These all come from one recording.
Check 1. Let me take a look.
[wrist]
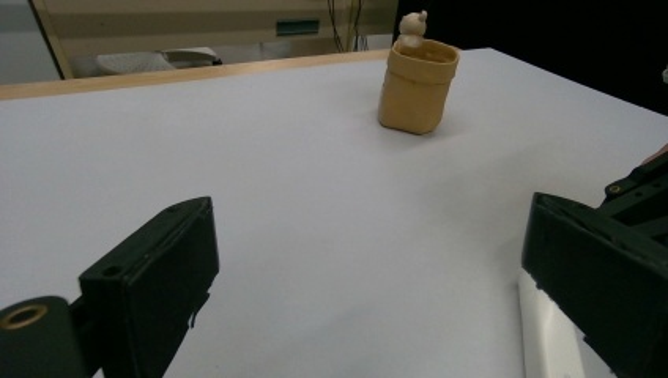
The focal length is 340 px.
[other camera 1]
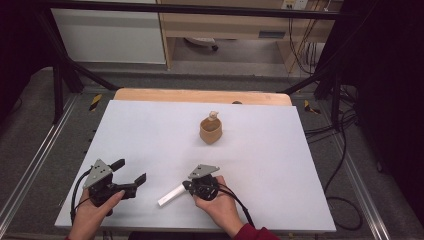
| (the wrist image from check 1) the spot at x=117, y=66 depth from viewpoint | 60 in |
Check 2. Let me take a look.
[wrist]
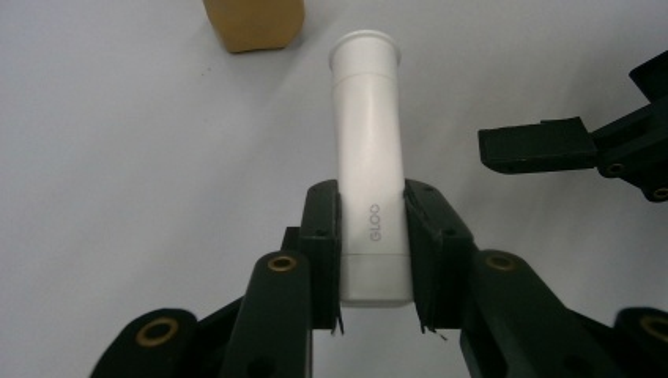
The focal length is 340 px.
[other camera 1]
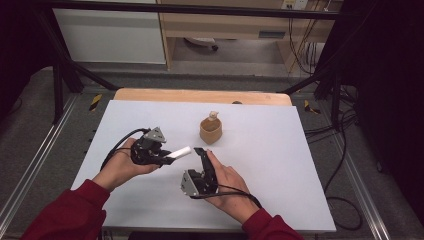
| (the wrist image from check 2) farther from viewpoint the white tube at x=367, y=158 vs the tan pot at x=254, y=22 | the tan pot |
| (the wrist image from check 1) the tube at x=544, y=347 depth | 7 in |
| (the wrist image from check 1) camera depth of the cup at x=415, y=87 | 13 in |
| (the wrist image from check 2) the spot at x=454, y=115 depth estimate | 9 in |
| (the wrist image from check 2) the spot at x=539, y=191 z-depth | 8 in |
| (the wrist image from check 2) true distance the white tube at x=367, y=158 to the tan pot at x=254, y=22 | 7 in |
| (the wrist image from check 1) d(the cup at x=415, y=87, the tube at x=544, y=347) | 9 in |
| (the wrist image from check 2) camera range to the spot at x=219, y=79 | 9 in |
